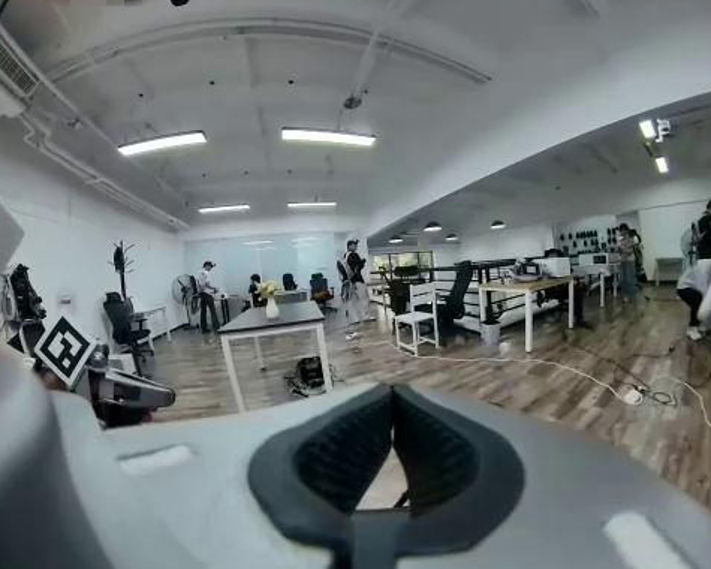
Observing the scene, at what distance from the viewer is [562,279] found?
2135 mm

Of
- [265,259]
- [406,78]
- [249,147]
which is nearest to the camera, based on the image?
[406,78]

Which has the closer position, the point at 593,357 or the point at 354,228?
the point at 593,357

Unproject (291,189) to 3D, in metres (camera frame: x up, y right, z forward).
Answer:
(2.662, -1.883, 6.096)

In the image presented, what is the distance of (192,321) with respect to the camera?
5770mm

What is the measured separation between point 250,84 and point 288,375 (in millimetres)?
3799

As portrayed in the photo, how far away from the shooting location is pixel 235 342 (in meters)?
4.175

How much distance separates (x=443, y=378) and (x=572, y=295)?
230.0cm

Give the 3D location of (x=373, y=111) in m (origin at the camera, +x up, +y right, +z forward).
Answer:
(2.892, 0.206, 3.184)

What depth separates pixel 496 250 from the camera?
5.031 meters

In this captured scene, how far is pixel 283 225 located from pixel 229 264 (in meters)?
1.817

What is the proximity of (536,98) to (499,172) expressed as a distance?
1012mm

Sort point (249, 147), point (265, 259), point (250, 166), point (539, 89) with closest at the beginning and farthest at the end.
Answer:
point (539, 89), point (249, 147), point (250, 166), point (265, 259)

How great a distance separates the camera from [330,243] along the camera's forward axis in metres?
6.323

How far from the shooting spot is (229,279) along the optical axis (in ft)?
19.451

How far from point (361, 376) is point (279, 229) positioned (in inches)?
196.59

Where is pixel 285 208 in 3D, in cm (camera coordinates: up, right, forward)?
(208.7, -201.0, 611.3)

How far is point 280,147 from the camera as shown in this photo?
13.952 feet

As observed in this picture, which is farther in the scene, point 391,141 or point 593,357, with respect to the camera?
point 391,141

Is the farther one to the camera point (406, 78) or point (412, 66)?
point (406, 78)

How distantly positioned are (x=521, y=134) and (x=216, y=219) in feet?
23.196

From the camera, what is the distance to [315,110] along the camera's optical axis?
313.8 cm

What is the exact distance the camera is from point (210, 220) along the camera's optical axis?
19.206ft
